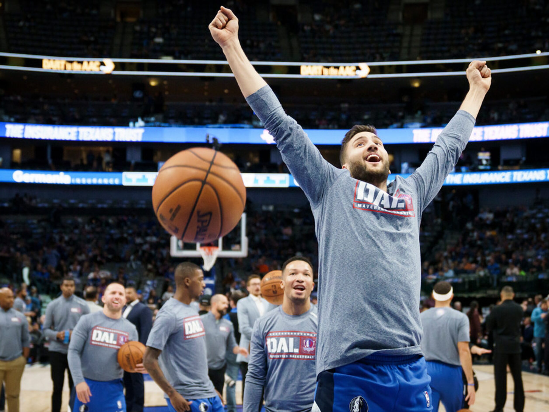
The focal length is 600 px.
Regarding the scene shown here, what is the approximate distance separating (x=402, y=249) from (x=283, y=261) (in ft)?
75.2

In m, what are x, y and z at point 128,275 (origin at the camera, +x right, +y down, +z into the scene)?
(-5.45, 2.61, 22.42)

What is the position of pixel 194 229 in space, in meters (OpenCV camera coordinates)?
(-0.55, 0.16, 4.09)

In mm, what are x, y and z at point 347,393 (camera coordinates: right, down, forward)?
(254, 653, 2077)

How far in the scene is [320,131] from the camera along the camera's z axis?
27.3 meters

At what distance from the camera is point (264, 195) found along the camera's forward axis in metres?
30.4

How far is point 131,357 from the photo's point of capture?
5.75 meters

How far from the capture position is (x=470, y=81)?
2853 mm

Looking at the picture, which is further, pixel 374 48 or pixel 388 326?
pixel 374 48

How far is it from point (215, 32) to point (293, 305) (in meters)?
2.32

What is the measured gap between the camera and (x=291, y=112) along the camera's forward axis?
3072 cm

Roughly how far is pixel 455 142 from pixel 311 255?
22621 millimetres

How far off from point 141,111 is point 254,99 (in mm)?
27252

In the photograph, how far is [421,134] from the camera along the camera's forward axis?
26755 millimetres

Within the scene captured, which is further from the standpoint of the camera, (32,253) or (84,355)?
(32,253)

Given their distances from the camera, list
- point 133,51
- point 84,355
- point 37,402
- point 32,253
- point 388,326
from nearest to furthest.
point 388,326 → point 84,355 → point 37,402 → point 32,253 → point 133,51

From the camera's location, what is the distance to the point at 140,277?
22494 millimetres

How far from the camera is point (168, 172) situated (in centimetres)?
419

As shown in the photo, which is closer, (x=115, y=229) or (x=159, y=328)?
(x=159, y=328)

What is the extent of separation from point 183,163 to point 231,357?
4901mm

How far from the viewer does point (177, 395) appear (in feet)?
15.0

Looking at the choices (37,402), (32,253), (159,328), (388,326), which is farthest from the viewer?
(32,253)

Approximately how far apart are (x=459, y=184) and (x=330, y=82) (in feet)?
26.1
